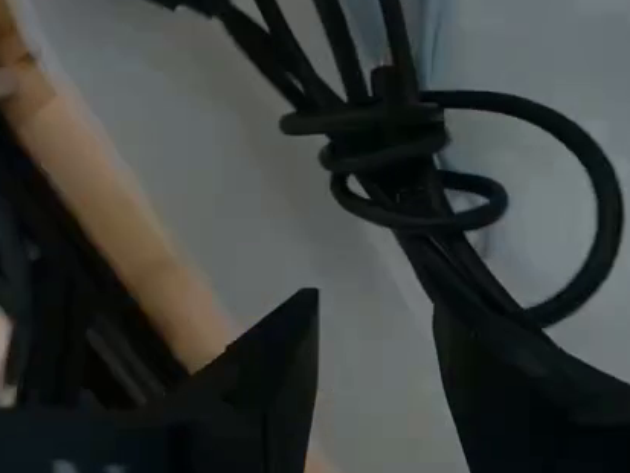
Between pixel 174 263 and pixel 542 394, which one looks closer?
pixel 542 394

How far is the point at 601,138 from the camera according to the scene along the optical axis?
147 mm

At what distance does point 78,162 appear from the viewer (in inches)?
9.12

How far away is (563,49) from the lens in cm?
14.0

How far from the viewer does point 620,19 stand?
13.1cm

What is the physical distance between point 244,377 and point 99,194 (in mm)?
197

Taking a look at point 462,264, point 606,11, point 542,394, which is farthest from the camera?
point 606,11

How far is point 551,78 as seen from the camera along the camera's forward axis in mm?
144

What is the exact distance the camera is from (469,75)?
0.502ft

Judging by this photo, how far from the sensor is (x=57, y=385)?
217mm

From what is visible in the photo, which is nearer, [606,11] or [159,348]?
[606,11]

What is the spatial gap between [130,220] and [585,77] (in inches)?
7.74

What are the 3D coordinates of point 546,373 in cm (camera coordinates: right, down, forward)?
(3.2, 1.9, 6.7)

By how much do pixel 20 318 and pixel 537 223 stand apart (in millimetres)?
222

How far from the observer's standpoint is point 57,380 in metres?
0.22

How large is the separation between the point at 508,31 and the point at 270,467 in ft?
0.45

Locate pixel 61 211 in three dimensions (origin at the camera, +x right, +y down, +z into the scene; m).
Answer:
(-0.123, -0.012, 0.245)

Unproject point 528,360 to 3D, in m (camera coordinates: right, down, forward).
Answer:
(0.031, 0.018, 0.070)

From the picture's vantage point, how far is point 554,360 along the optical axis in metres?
0.07

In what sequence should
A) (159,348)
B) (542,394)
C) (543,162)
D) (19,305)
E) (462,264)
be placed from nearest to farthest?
(542,394) < (462,264) < (543,162) < (19,305) < (159,348)

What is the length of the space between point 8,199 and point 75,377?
0.09 metres
